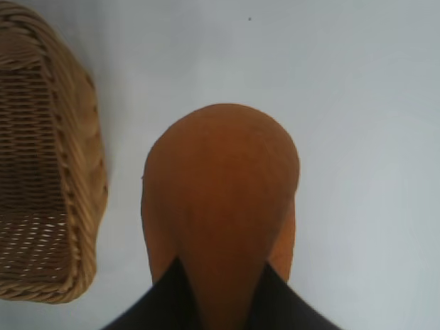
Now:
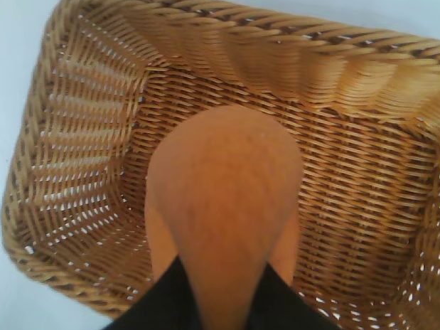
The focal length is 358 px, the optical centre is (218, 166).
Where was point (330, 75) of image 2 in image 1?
out of view
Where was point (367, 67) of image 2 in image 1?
out of view
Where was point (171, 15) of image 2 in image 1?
out of view
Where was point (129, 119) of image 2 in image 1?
out of view
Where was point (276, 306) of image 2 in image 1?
on the gripper
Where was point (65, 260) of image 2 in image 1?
out of view
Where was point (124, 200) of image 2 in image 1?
out of view
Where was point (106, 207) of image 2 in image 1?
out of view
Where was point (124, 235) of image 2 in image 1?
out of view
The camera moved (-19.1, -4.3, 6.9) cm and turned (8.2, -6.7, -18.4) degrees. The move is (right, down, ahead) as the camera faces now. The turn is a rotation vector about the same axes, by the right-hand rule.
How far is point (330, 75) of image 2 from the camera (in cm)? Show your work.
Same point in image 1: out of view, so can't triangulate
Depth ≈ 20.1 cm
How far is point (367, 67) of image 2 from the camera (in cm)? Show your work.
Same point in image 1: out of view, so can't triangulate
Depth ≈ 18.1 cm
